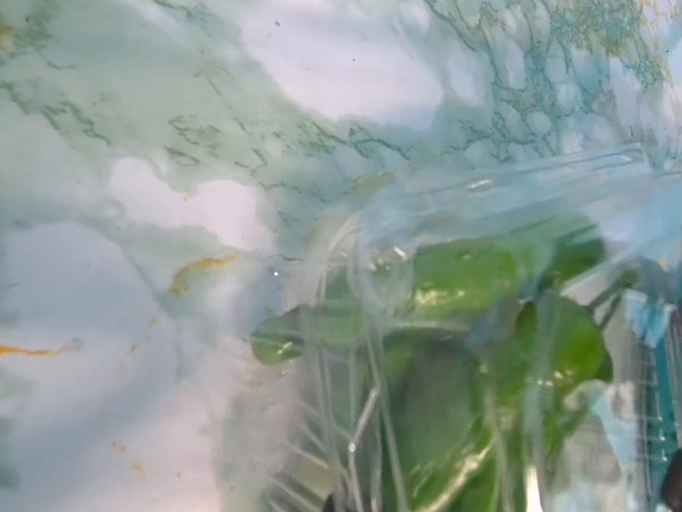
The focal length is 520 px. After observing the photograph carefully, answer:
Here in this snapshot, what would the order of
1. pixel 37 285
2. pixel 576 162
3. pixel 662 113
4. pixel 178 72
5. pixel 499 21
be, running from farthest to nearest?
pixel 662 113, pixel 576 162, pixel 499 21, pixel 178 72, pixel 37 285

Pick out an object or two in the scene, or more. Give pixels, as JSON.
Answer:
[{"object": "peppers", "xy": [456, 434]}]

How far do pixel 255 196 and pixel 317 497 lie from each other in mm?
80

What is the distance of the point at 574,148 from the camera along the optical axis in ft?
0.903

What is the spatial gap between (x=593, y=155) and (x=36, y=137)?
0.278m

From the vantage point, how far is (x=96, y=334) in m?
0.108

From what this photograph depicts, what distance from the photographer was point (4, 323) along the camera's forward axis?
9.7cm

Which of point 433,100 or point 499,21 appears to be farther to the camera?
point 499,21

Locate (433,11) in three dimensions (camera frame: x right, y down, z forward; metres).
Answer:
(0.036, -0.088, 0.194)

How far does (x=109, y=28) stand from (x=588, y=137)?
0.260 metres

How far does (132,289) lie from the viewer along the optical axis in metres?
0.114

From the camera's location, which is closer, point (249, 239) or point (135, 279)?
point (135, 279)

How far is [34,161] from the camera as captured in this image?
101 millimetres

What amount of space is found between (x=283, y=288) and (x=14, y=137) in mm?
70

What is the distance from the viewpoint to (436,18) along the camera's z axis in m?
0.195

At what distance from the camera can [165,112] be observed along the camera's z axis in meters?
0.120

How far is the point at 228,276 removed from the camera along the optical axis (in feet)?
0.427

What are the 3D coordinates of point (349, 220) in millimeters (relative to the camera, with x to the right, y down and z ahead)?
(3, -11, 158)
